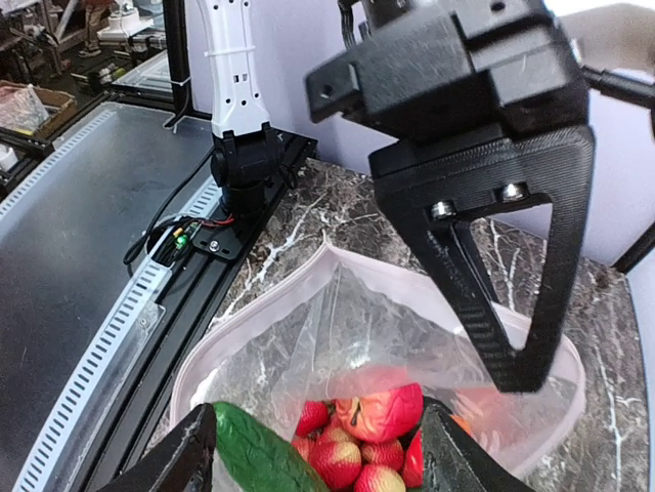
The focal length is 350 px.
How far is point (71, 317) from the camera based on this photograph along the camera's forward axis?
14.76 inches

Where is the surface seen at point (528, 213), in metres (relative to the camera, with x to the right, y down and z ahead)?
(0.394, -0.062, 0.574)

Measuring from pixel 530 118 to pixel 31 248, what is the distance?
619mm

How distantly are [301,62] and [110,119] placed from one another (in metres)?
0.443

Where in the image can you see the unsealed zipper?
(269, 295)

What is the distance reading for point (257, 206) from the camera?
490mm

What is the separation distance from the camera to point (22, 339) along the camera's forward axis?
0.340m

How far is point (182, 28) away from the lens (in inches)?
21.05

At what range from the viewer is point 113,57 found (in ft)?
8.158

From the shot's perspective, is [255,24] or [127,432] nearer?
[127,432]

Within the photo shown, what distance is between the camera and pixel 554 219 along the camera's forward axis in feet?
0.242

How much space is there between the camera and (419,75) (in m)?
0.066

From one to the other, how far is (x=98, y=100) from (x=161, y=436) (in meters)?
0.776

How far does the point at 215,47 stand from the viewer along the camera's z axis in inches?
12.90

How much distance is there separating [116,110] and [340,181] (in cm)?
54.8

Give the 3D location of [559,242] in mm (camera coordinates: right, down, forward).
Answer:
(62, -1, 75)

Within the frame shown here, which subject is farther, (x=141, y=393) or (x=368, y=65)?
(x=141, y=393)

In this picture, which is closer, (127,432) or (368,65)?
(368,65)
